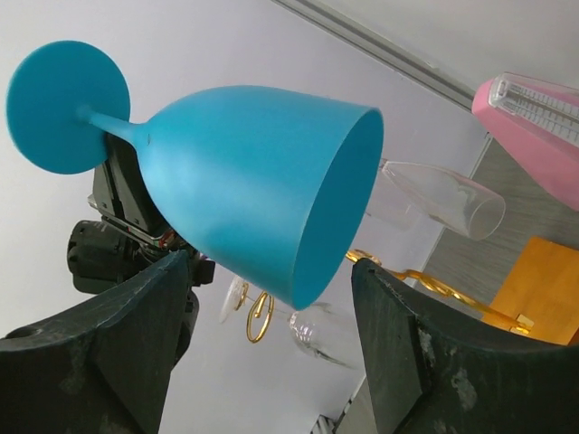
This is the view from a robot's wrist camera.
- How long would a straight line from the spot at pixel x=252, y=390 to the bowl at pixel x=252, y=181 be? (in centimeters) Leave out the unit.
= 79.1
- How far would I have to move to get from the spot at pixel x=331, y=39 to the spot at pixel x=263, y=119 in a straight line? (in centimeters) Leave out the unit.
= 66.5
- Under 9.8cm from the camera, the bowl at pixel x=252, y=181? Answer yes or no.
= No
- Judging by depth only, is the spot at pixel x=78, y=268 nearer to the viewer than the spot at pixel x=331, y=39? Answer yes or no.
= Yes
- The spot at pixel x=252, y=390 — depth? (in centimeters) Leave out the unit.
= 82.2
